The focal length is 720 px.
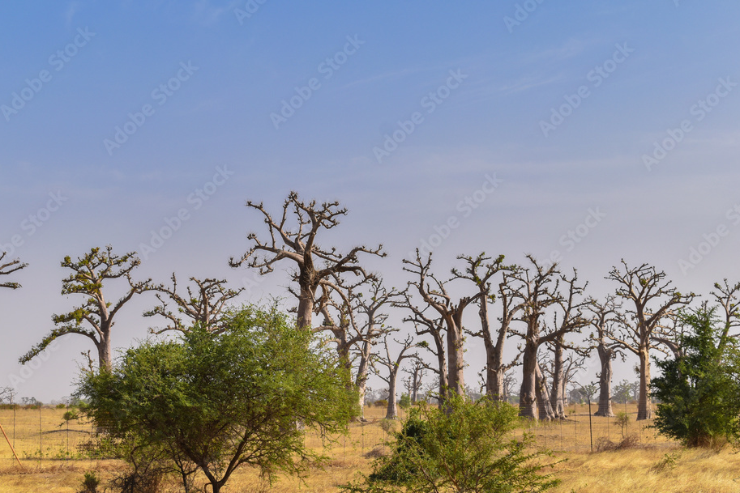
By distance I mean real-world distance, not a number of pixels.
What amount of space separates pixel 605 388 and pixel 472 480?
171ft

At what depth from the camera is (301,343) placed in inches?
723

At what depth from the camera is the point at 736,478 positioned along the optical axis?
18.2 metres

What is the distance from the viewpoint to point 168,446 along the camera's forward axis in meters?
17.9

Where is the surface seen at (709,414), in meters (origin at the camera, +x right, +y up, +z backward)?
(8.41, -4.16, -17.88)

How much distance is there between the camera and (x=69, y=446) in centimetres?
3428

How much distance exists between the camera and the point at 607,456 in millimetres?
25596

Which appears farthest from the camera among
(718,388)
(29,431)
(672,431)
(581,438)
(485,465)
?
(29,431)

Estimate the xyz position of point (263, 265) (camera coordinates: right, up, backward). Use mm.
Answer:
(-4595, -814, -31043)

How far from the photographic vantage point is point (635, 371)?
68756 mm

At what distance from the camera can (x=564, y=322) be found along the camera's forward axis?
39.9 meters

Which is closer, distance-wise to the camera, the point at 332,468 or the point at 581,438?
the point at 332,468

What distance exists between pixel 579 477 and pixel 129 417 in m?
12.4

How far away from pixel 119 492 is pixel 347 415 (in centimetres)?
621

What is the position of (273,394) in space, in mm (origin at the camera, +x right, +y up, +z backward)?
(-2308, -3552, -17180)

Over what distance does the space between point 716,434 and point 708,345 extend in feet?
11.2

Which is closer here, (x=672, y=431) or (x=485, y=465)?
(x=485, y=465)

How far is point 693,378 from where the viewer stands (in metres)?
28.4

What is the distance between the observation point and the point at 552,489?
1865 centimetres

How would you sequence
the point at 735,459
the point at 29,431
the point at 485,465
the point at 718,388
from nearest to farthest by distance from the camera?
the point at 485,465 < the point at 718,388 < the point at 735,459 < the point at 29,431

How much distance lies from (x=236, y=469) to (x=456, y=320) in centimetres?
1580

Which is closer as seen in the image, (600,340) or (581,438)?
(581,438)

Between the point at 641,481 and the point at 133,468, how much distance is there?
14.1m
